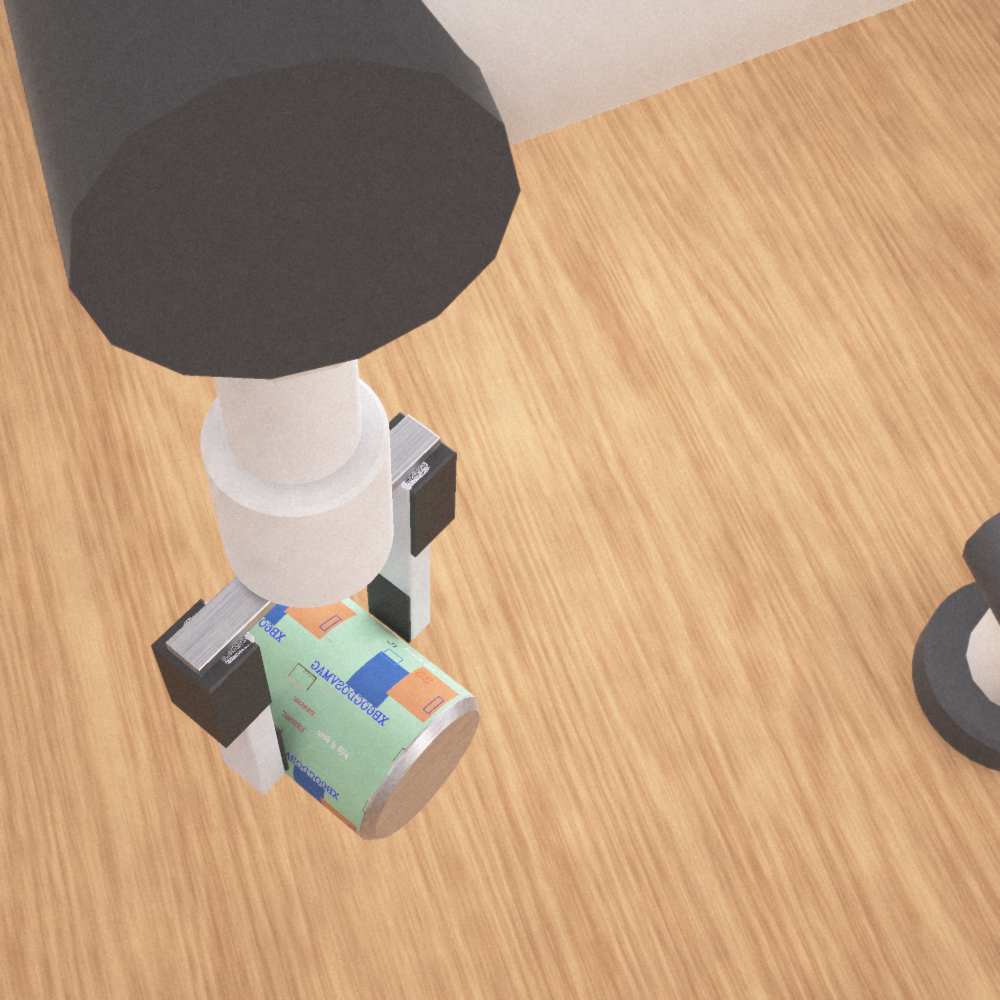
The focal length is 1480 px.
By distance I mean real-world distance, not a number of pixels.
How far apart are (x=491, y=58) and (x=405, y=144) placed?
29 mm

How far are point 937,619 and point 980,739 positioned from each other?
0.267 ft

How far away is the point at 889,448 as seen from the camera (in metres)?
1.053

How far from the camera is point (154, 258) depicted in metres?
0.299

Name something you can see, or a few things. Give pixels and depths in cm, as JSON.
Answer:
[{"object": "can", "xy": [361, 714], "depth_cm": 58.8}]

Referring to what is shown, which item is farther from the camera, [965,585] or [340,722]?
[965,585]

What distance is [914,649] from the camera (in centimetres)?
96.8

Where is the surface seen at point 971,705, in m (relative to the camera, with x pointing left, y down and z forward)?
(-0.292, 0.127, 0.917)

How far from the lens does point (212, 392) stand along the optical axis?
1.055 m

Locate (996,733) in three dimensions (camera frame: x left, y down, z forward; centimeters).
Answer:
(-30.5, 14.3, 90.9)

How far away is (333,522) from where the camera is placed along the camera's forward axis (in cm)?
45.4

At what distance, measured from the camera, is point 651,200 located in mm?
1161

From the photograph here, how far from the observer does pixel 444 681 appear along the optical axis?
0.610 meters

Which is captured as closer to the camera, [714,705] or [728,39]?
[728,39]

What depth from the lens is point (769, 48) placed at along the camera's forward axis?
13.00 inches

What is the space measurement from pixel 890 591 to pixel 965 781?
0.446ft

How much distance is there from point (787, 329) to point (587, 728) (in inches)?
13.99

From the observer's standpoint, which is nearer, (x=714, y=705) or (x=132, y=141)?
(x=132, y=141)
